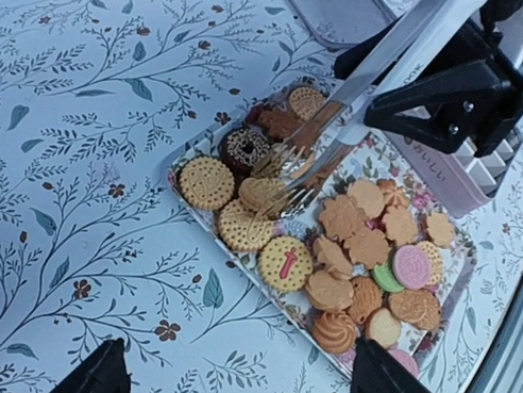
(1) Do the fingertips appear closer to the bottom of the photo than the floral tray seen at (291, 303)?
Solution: Yes.
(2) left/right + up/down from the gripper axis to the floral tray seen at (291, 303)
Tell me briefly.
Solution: Move the gripper 4.4 cm right and 13.5 cm down.
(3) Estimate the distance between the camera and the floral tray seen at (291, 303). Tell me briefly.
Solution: The floral tray seen at (291, 303) sits about 29.3 cm away.
